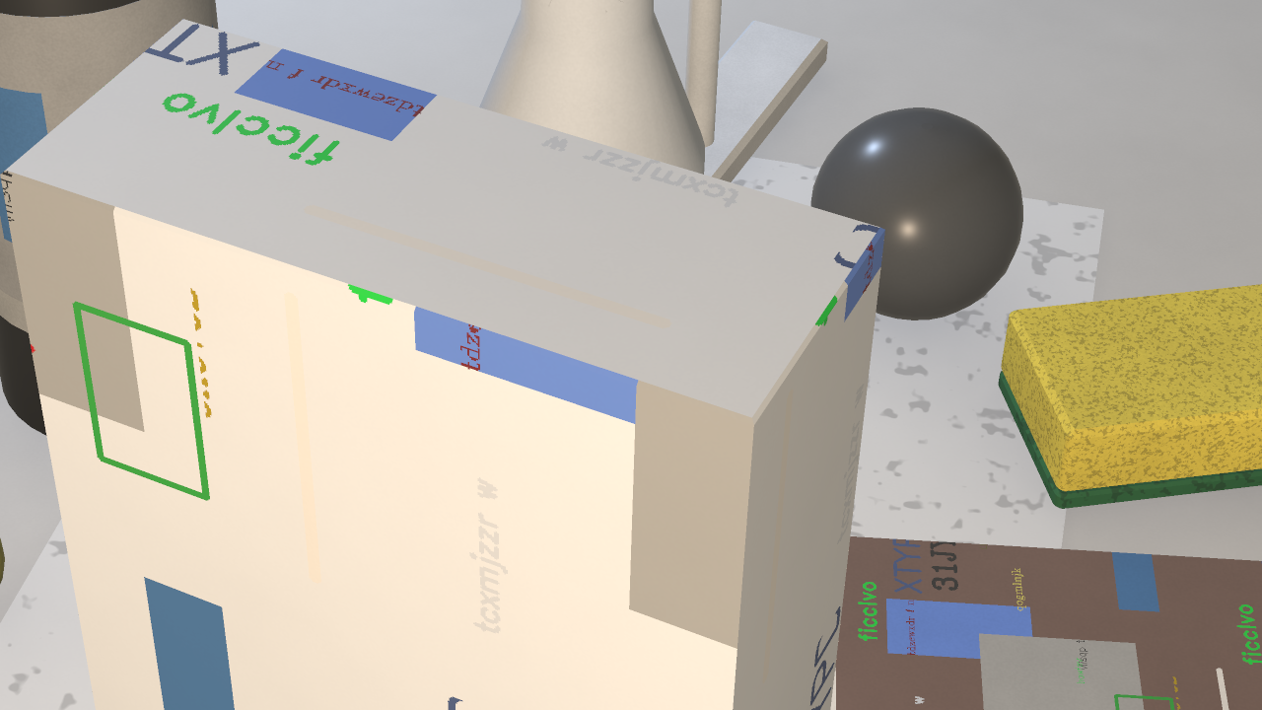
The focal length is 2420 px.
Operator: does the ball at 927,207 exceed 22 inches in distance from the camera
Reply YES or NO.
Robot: YES
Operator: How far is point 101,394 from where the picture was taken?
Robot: 19.4 inches
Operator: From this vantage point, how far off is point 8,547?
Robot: 27.1 inches
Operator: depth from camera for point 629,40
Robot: 22.5 inches
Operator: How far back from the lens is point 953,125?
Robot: 29.3 inches
